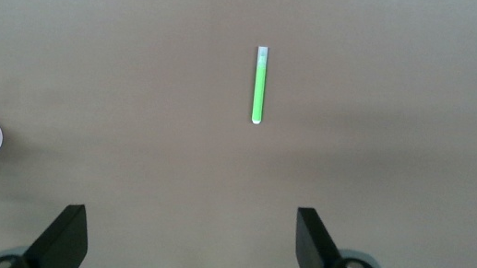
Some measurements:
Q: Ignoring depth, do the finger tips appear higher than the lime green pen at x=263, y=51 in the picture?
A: No.
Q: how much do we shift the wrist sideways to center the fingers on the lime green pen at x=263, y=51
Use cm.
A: Right 9 cm.
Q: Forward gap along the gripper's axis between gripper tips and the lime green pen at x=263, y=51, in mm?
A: Approximately 435 mm.
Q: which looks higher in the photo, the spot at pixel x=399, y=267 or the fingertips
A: The fingertips.
